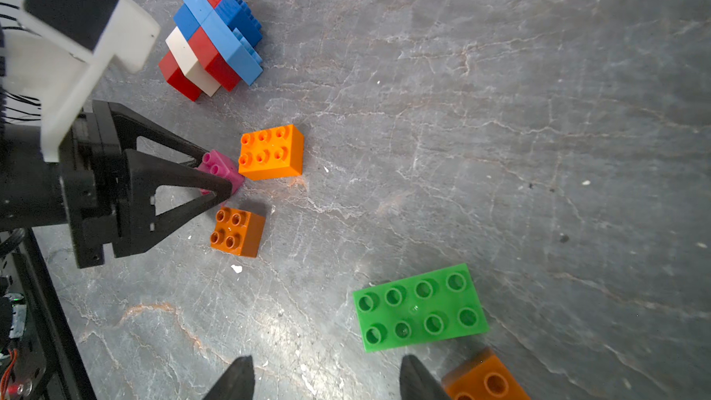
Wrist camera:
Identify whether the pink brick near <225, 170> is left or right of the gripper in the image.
left
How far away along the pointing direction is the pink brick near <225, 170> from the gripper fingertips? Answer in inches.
6.1
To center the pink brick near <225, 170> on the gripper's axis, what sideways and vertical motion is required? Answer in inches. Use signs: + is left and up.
3.4, 0.8
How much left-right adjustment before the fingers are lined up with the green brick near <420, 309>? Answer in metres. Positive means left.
-0.050
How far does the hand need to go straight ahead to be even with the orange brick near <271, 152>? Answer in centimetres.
13.9
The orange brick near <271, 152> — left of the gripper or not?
yes
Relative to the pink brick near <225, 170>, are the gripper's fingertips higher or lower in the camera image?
lower
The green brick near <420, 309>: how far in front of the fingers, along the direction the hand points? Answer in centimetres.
4.3
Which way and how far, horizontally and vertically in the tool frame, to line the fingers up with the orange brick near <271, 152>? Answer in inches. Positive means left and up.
1.7, 1.5
